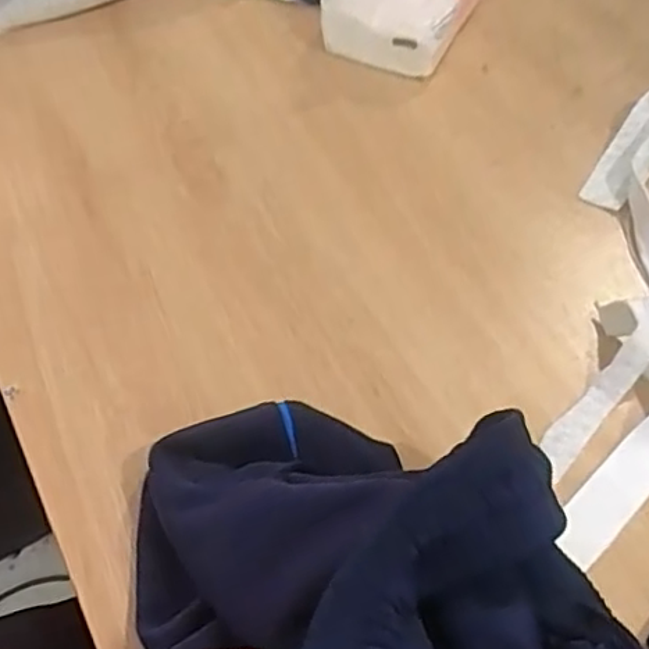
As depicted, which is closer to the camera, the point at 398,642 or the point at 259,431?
the point at 398,642

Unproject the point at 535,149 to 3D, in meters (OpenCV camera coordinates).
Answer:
(0.142, -0.117, 0.543)

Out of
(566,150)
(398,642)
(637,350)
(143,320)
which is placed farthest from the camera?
(566,150)

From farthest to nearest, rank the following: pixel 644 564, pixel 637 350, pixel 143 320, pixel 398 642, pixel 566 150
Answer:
pixel 566 150 > pixel 143 320 > pixel 637 350 > pixel 644 564 > pixel 398 642

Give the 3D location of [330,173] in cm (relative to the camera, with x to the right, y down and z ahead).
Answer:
(0.3, -9.9, 52.8)

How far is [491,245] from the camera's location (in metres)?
0.497

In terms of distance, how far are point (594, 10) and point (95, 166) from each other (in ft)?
1.343

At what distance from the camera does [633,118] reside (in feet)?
1.804

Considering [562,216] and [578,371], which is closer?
[578,371]

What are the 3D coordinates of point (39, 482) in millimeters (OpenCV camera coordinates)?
(-146, 81, 403)

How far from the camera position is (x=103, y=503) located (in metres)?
0.392

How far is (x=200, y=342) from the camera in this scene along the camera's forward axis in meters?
0.458

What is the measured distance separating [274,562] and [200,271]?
22.2 centimetres

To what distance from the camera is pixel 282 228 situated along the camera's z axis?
0.503 meters

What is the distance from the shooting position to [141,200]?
52.5 cm

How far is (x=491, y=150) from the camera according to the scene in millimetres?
542

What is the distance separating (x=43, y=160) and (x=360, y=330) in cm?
25.8

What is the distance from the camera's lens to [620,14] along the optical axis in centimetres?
64.2

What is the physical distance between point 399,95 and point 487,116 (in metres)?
0.065

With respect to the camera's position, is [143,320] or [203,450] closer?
[203,450]

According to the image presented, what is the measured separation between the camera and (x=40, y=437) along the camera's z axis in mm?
425

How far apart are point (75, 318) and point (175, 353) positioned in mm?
68

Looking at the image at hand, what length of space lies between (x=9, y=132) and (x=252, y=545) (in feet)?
1.273
